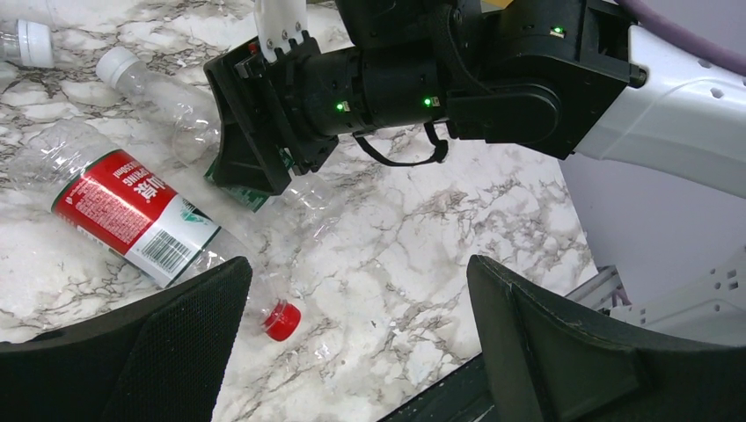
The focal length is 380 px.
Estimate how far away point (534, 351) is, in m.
0.092
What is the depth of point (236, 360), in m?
0.332
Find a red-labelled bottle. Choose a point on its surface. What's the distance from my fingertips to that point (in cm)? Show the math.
Where the fingertips would meet: at (357, 263), depth: about 14.9 cm
Red-labelled bottle: at (132, 215), depth: about 25.9 cm
Ahead = object depth - fingertip depth = 25.9 - 14.9 = 11.0 cm
Right of the fingertips: about -16.0 cm
Down from the fingertips: about -1.8 cm
Distance = sqrt(ahead^2 + right^2 + down^2) = sqrt(11.0^2 + (-16.0)^2 + (-1.8)^2) = 19.5 cm
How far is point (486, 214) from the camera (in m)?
0.576
